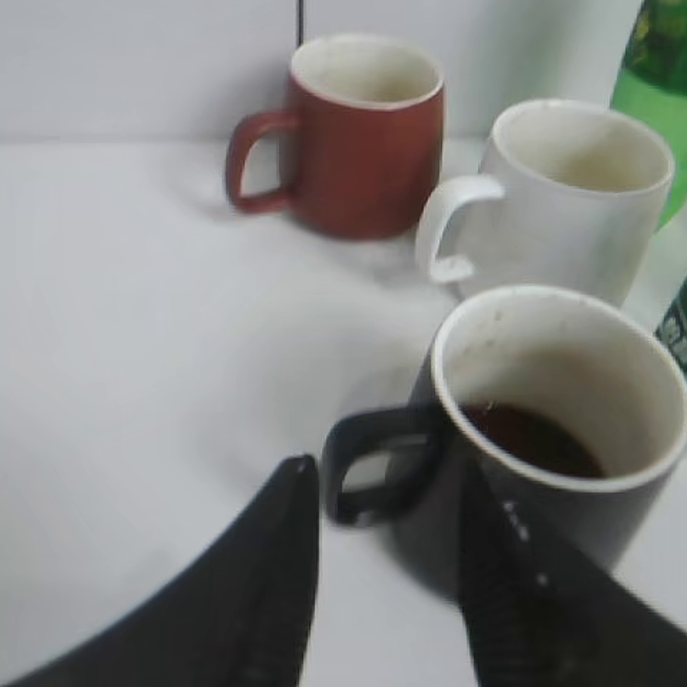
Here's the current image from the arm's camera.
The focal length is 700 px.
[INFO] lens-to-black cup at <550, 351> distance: 10 inches.
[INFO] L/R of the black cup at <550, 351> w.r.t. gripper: Right.
